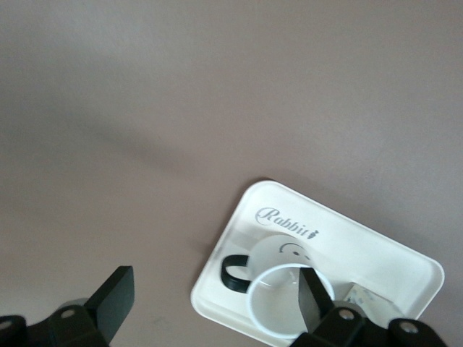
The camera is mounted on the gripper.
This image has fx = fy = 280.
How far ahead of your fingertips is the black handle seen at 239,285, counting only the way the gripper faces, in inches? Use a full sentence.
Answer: The along-axis distance from the fingertips to the black handle seen at 239,285 works out to 5.8 in.
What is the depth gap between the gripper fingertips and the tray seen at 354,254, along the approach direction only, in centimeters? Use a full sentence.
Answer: In the gripper's forward direction, the gap from the tips to the tray seen at 354,254 measures 21.7 cm.
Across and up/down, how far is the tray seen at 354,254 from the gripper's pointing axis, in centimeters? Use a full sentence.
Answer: The sideways and vertical offset from the gripper's axis to the tray seen at 354,254 is 17.7 cm right and 6.5 cm down.
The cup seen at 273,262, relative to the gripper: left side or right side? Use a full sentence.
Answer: Relative to the end effector, the cup seen at 273,262 falls on the right.
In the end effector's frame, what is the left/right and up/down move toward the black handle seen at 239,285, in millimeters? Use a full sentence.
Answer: The alignment correction needed for the black handle seen at 239,285 in the gripper's own frame is 16 mm right and 74 mm down.
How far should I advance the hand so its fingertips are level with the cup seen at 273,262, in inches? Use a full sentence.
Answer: Along the gripper's pointing direction, the cup seen at 273,262 lies ahead of the fingertips by 5.5 in.
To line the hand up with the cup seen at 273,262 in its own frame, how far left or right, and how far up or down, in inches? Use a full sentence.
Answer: To center the cup seen at 273,262 on the tool axis, the gripper moves 2.1 in right and 1.7 in down.
